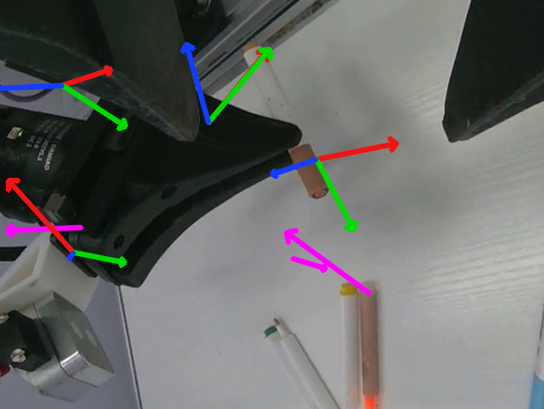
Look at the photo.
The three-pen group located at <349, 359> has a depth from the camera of 337 millimetres.
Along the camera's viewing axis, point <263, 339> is 418 millimetres out.
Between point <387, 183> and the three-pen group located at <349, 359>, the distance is 132 millimetres.
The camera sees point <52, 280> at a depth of 219 millimetres.
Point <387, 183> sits 310 millimetres from the camera.
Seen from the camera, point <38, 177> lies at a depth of 231 millimetres.
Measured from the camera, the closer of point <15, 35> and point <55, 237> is point <15, 35>.
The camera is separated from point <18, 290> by 209 millimetres.
